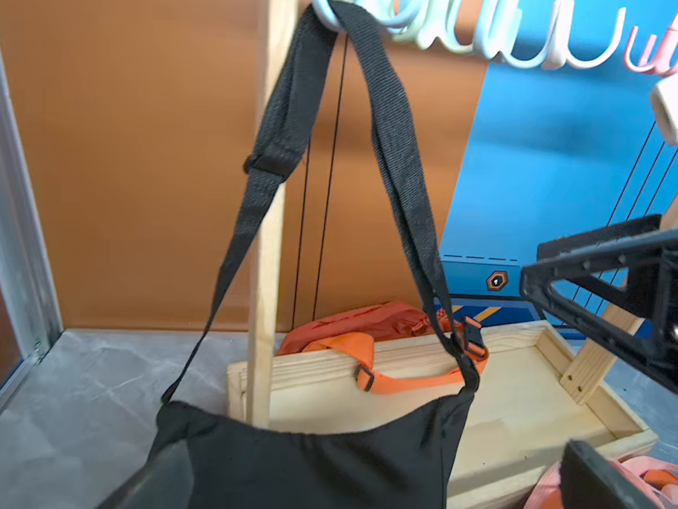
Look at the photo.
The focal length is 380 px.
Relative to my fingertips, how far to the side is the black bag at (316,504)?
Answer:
Left 2.1 inches.
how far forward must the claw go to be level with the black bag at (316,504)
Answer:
5.3 inches.
